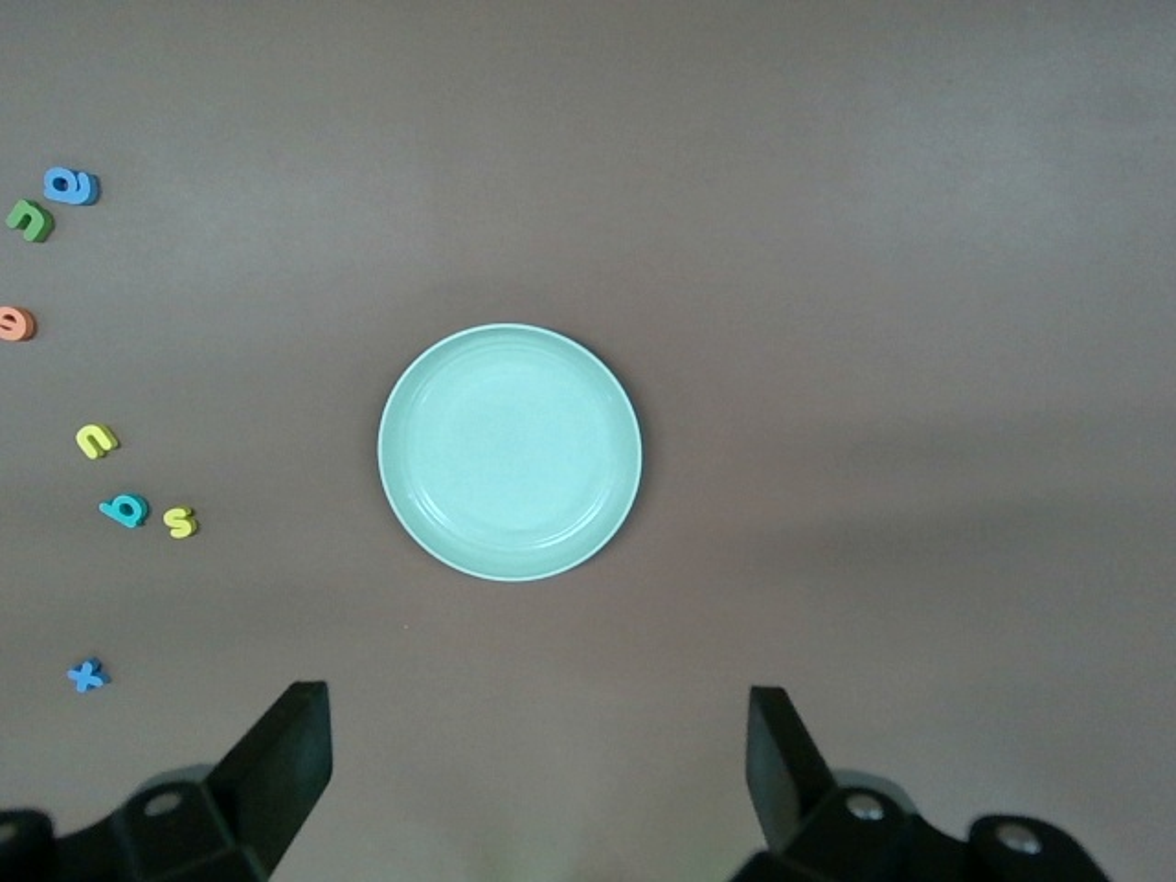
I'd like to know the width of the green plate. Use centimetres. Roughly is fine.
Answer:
20
